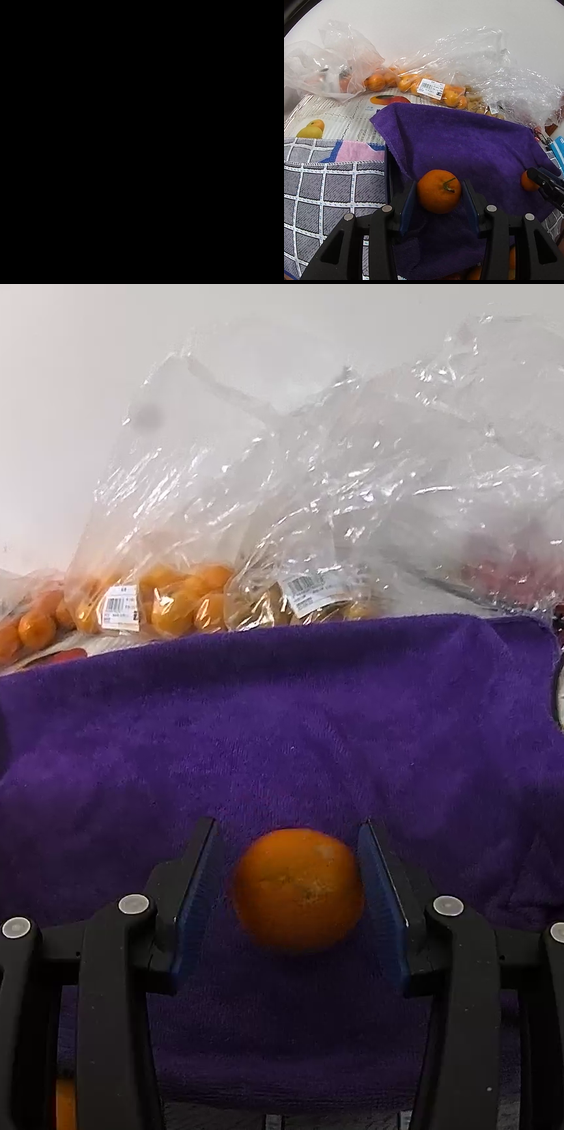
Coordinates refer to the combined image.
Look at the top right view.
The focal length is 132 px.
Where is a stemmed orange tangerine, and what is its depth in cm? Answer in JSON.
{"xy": [438, 191], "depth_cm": 11.0}
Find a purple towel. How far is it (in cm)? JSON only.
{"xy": [462, 146], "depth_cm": 21.0}
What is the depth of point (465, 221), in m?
0.13
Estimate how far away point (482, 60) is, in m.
0.27
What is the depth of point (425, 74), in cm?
26.5
